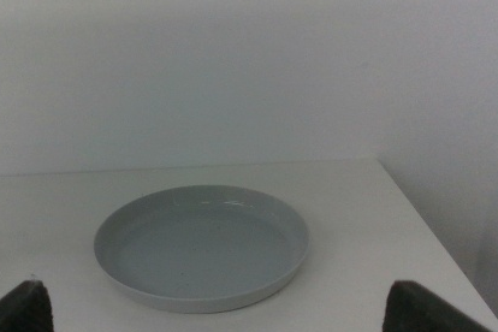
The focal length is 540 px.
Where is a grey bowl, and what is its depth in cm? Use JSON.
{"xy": [201, 248], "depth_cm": 48.6}
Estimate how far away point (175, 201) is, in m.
0.549
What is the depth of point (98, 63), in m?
0.606
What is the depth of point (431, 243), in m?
0.486
